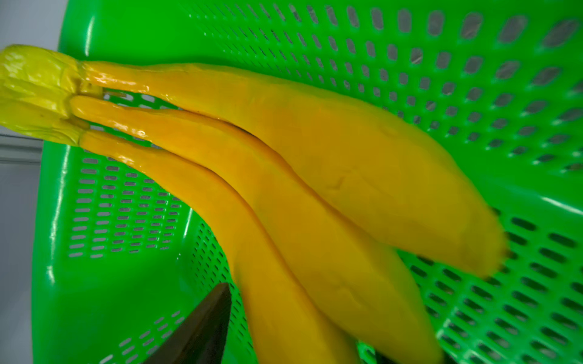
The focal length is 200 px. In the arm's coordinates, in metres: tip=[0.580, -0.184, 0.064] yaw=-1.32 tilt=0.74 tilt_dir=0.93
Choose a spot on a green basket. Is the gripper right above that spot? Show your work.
Green basket: pixel (473, 94)
Going straight down, the gripper lands at: (294, 295)
Offset right in the image ≈ 0.072 m
Offset up in the image ≈ 0.079 m
Image right, in the arm's axes = (cos(yaw), sin(yaw)) = (cos(-1.32), sin(-1.32)) = (0.248, -0.969)
Image up, in the arm's axes = (-sin(yaw), cos(yaw)) = (0.969, 0.248)
Move = offset right × image right + offset up × image up = 0.072 × (0.248, -0.969) + 0.079 × (0.969, 0.248) = (0.094, -0.050) m
Goal = tip + move = (0.580, -0.184) + (0.094, -0.050) = (0.674, -0.234) m
Distance to move = √(0.094² + (-0.050)²) = 0.106 m
Lined up (within 0.02 m)? 0.106 ≥ 0.02, so no
